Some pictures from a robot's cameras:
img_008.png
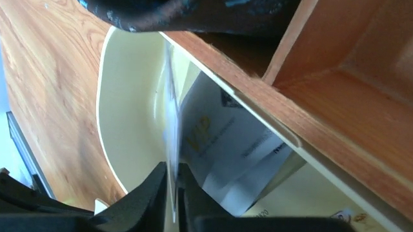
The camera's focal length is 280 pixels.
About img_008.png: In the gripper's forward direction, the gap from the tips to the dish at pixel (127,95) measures 1.7 inches.
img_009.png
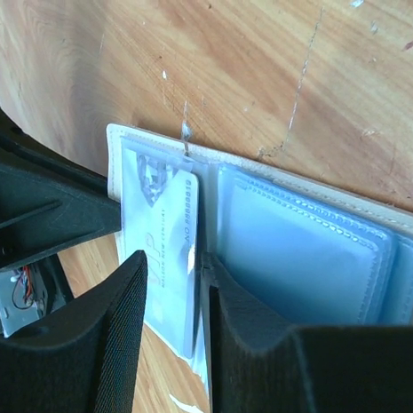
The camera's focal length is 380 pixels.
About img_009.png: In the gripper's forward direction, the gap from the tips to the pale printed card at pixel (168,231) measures 0.7 inches.
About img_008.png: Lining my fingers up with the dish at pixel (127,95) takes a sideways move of 1.1 inches left.
